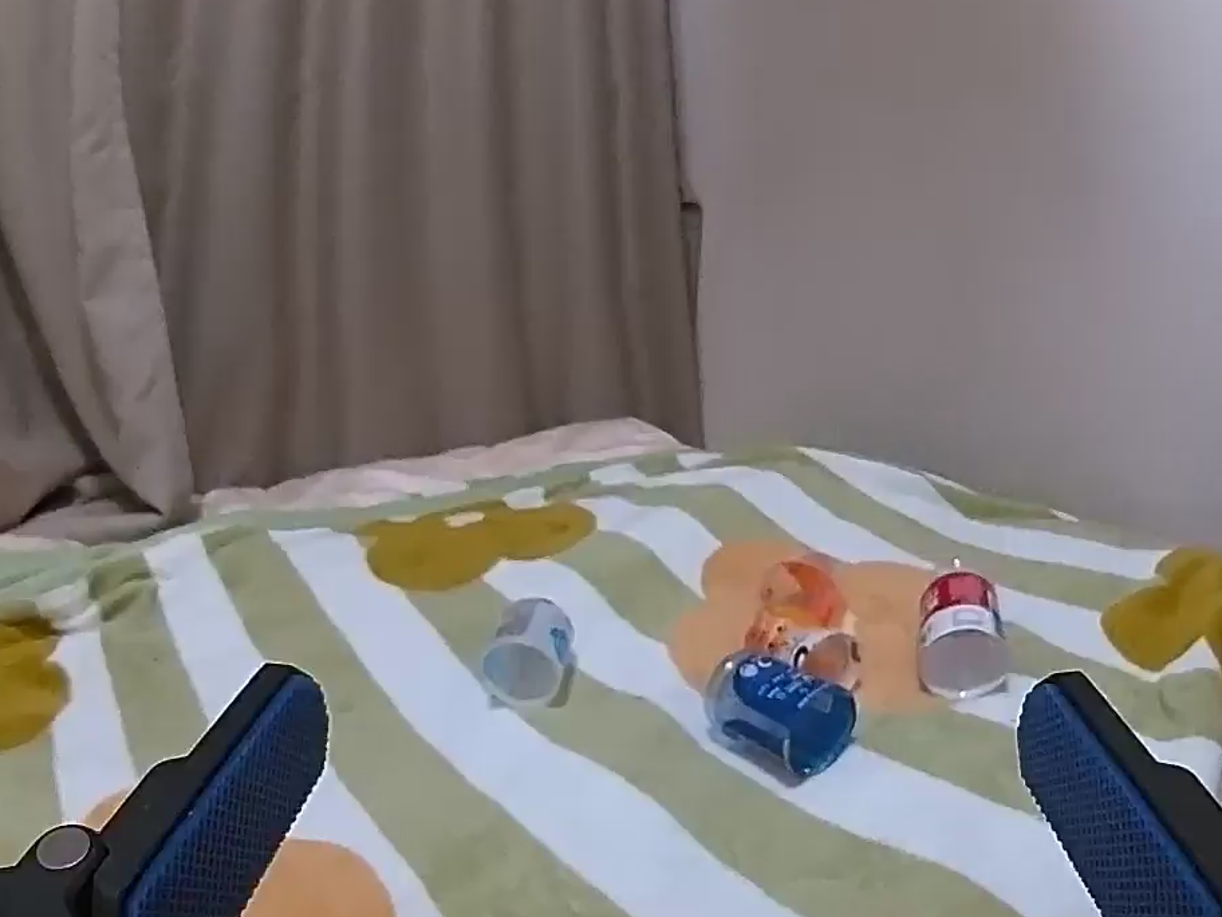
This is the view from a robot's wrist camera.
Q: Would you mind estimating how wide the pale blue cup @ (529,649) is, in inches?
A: Approximately 2.6 inches
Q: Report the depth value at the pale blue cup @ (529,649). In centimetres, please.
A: Approximately 56.4 centimetres
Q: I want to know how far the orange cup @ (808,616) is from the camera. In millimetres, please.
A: Approximately 614 millimetres
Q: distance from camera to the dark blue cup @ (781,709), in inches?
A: Approximately 19.2 inches
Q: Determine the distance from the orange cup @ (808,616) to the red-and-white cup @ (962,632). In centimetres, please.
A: Approximately 12.1 centimetres
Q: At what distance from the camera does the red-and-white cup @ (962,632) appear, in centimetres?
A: Approximately 55.0 centimetres
